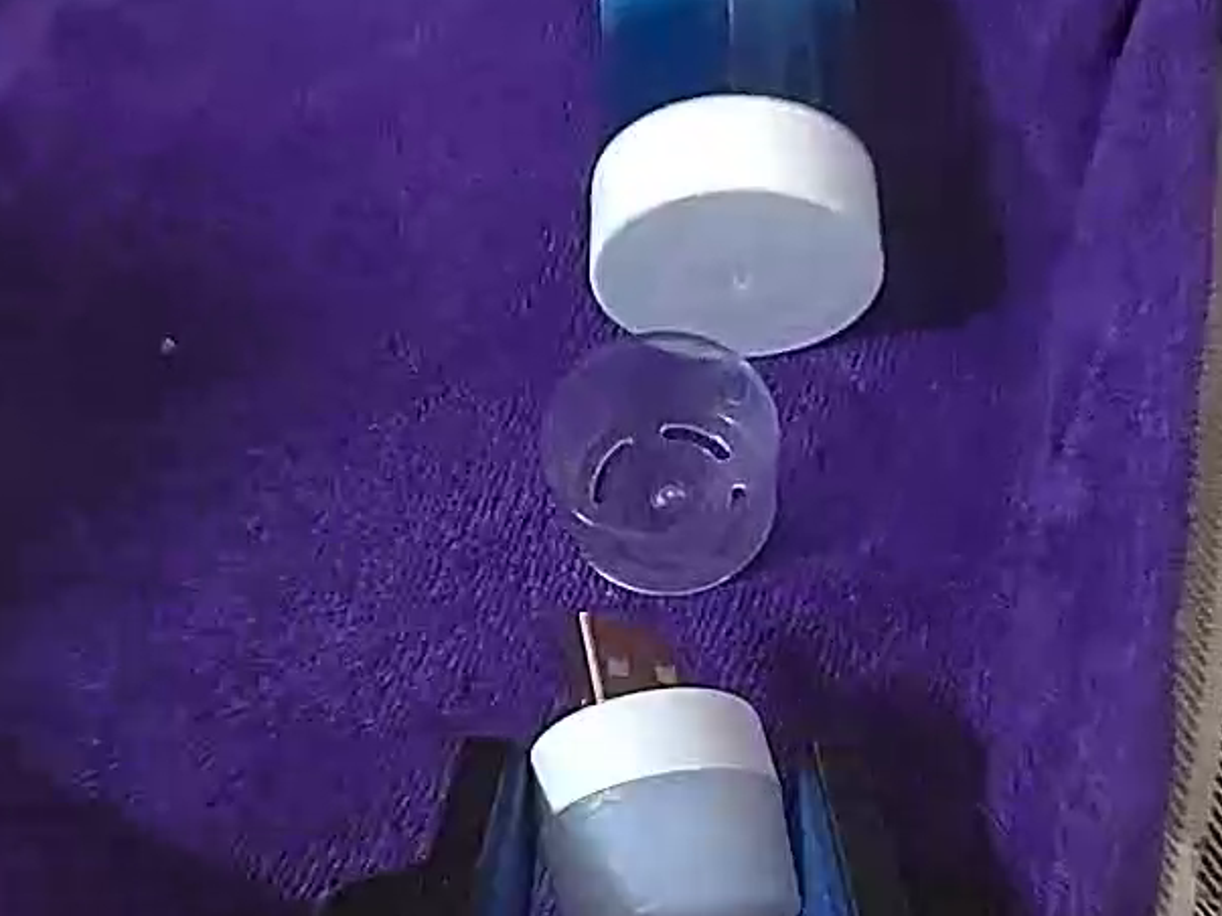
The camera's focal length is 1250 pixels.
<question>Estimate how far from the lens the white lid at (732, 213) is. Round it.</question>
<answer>14 cm</answer>
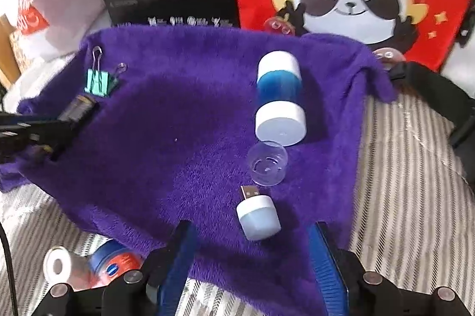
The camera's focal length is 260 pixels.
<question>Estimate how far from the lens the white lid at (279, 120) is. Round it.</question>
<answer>17 cm</answer>
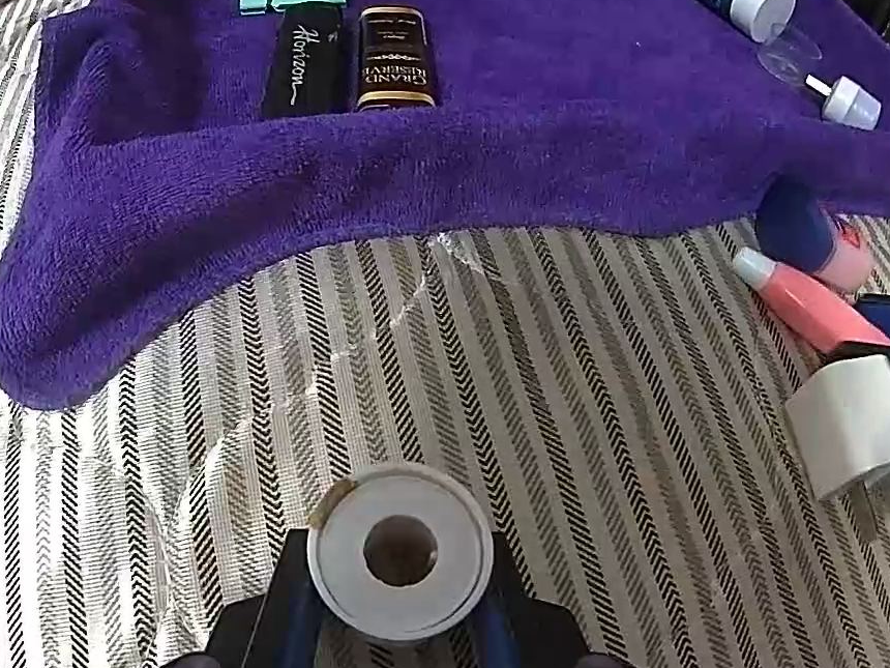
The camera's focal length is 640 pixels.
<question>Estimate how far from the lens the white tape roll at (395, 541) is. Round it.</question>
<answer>11 cm</answer>
